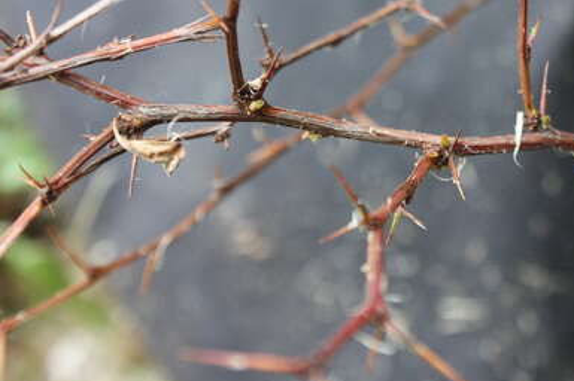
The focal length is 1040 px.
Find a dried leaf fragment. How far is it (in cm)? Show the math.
Position in the image: (152, 149)
Edge pixels: (112, 130), (181, 159)
Size in pixels = sqrt((181 - 112)^2 + (159 - 130)^2) = 75 px
Real size ≈ 1.5 cm
Depth = focal length * real size / size in pixels = 1040 * 1.5 / 75 = 20.8 cm
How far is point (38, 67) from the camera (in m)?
0.212
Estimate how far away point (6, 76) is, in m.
0.209
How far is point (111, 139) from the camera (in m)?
0.217
